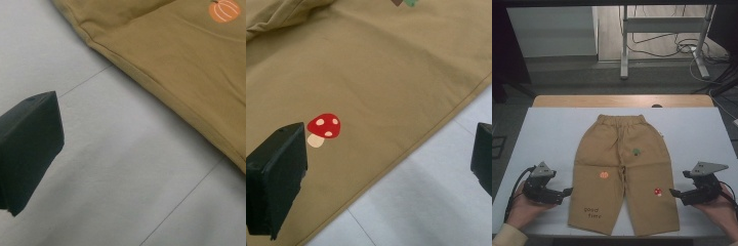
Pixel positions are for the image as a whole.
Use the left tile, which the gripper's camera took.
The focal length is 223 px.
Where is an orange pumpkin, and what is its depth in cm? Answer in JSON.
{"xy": [224, 10], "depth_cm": 17.6}
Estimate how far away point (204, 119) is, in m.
0.140
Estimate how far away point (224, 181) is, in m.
0.127
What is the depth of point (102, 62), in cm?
15.2
